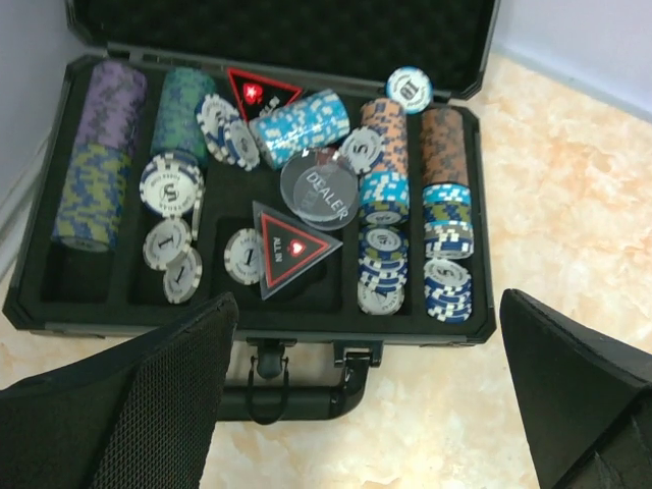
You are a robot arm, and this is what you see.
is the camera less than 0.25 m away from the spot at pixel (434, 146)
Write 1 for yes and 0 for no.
0
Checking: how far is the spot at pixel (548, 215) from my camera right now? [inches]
about 16.6 in
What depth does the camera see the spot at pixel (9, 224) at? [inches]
about 14.0 in
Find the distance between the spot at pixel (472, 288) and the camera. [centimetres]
about 33.7 cm
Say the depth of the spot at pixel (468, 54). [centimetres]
about 37.3 cm
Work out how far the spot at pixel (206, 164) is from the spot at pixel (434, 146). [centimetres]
about 17.8 cm
